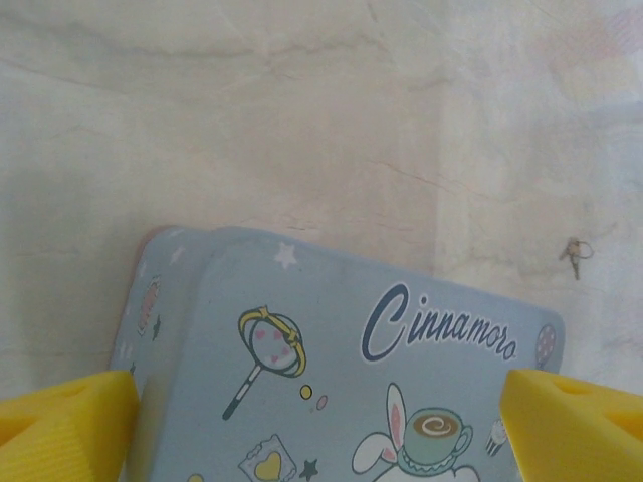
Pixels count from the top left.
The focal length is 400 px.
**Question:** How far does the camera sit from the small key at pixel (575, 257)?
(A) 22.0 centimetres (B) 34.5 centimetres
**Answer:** (B)

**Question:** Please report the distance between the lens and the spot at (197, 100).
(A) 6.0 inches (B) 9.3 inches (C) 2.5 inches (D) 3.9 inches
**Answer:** (A)

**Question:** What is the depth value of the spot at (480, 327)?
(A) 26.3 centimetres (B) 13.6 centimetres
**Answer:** (B)

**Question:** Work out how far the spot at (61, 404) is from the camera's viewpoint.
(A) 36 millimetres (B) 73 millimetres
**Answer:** (B)

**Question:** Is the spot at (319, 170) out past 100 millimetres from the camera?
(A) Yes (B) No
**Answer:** (A)

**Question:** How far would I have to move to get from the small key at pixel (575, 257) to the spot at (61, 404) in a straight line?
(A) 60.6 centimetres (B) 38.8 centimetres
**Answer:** (B)

